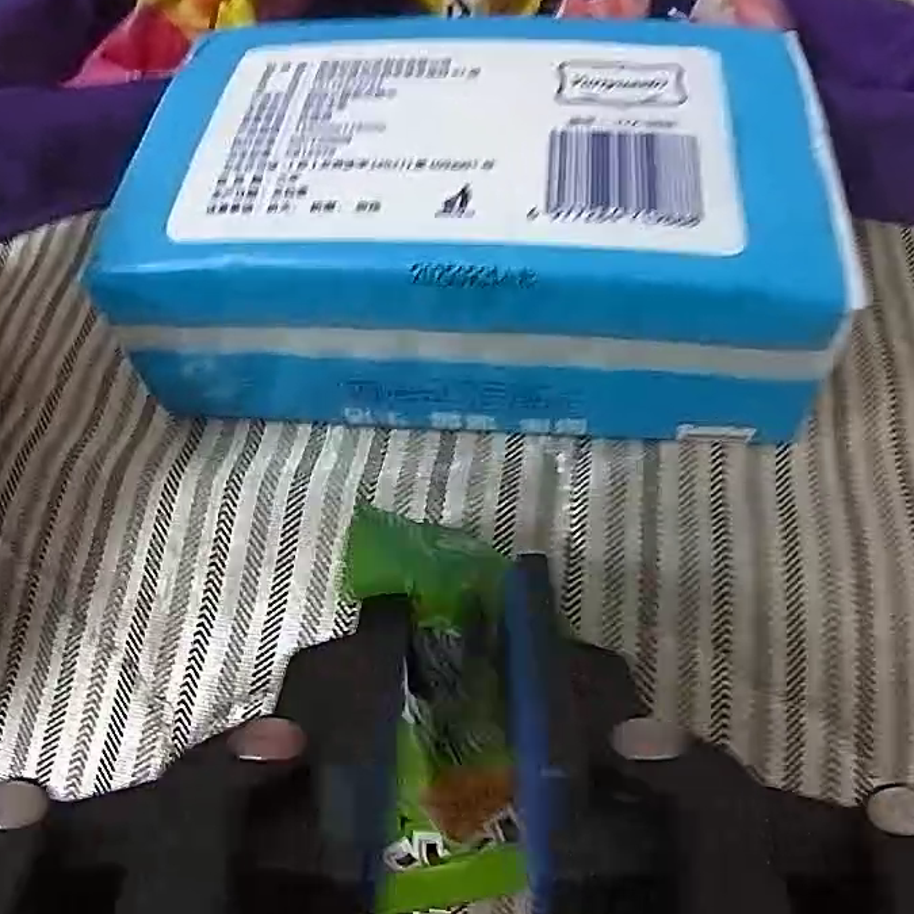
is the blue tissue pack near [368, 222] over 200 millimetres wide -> nope
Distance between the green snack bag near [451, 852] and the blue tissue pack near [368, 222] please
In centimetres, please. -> 11.4 centimetres
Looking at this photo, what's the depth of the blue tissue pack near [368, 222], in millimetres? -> The blue tissue pack near [368, 222] sits about 157 millimetres away.
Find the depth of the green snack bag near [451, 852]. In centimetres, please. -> 11.9 centimetres, roughly.
